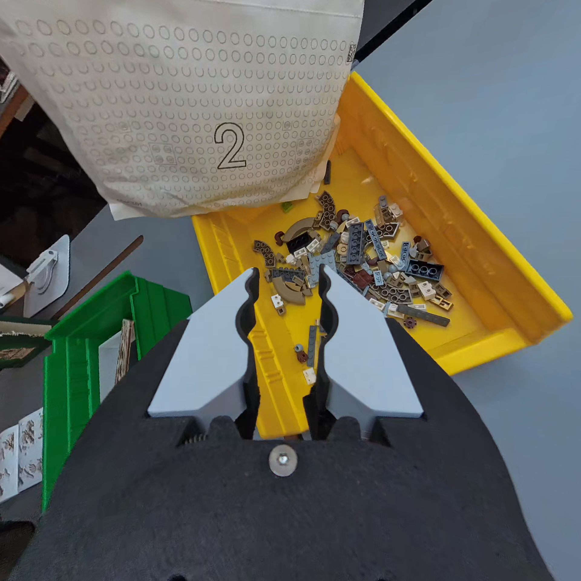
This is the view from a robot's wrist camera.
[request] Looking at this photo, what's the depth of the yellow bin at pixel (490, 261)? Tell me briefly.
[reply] The yellow bin at pixel (490, 261) sits about 6.5 inches away.
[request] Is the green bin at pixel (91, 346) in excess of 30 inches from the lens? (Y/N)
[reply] N
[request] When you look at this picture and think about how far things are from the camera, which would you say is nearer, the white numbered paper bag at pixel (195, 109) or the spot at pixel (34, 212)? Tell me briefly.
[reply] The white numbered paper bag at pixel (195, 109) is the nearer one.
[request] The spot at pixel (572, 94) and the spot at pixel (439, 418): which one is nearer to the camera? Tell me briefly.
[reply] That would be the spot at pixel (439, 418).
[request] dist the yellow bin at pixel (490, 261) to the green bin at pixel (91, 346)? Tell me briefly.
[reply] Roughly 21.3 inches.
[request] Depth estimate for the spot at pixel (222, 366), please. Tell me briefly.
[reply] About 2.9 inches from the camera.
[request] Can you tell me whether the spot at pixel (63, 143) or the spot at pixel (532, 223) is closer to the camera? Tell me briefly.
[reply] That would be the spot at pixel (532, 223).
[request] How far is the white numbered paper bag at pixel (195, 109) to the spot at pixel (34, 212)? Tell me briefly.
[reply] Roughly 128.2 inches.
